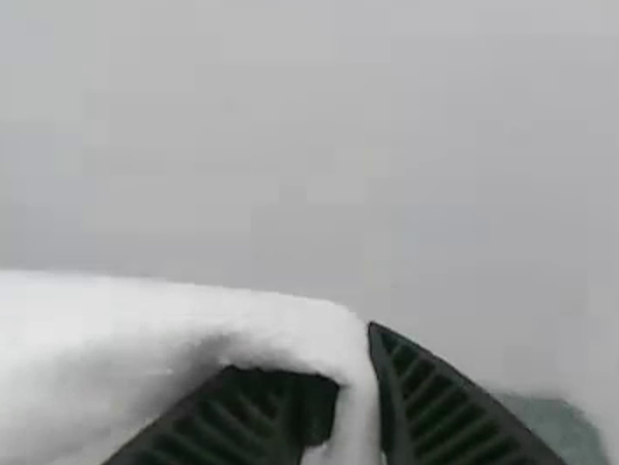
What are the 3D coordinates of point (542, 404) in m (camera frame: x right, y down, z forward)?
(0.212, 0.157, 0.707)

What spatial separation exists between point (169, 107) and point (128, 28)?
60 millimetres

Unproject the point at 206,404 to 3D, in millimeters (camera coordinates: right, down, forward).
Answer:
(-13, 22, 107)

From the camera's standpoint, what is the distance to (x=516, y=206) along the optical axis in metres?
0.620

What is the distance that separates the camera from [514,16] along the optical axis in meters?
0.525

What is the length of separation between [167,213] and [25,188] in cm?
9.7

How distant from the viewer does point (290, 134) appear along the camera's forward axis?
0.573 metres

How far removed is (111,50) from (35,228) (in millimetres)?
154

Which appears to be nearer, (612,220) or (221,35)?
(221,35)

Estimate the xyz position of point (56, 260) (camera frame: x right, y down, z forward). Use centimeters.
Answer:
(-18.7, 2.0, 62.2)

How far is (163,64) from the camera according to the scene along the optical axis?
537mm

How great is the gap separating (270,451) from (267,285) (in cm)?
54.9

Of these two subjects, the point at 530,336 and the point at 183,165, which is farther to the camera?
the point at 530,336

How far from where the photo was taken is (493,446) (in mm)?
98

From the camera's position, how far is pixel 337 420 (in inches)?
4.92

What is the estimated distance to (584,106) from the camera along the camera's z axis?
1.865 feet

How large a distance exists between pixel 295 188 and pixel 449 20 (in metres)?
0.170

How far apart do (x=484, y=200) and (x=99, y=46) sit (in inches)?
11.89

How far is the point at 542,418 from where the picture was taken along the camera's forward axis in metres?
0.690

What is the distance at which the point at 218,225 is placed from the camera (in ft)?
2.015

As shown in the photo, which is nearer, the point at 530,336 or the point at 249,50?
the point at 249,50
